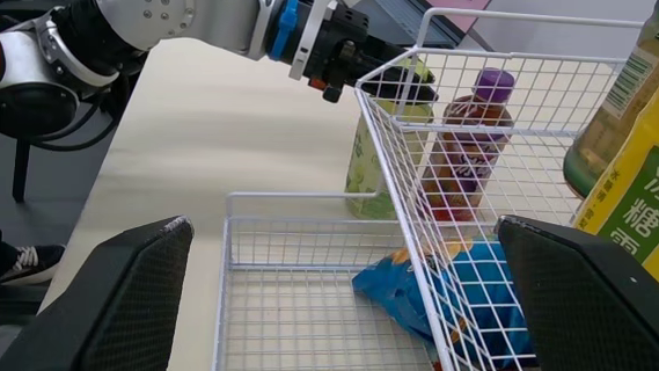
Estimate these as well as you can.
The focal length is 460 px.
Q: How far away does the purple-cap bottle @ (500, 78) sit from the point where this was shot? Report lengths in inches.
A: The estimated depth of the purple-cap bottle @ (500, 78) from the camera is 13.6 in.
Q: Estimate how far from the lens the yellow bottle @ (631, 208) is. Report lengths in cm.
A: The z-distance from the camera to the yellow bottle @ (631, 208) is 13.7 cm.
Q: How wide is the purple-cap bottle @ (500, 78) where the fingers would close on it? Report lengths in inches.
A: The estimated width of the purple-cap bottle @ (500, 78) is 1.0 in.
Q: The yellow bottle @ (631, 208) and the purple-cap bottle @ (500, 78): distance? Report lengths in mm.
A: The distance of the yellow bottle @ (631, 208) from the purple-cap bottle @ (500, 78) is about 231 mm.
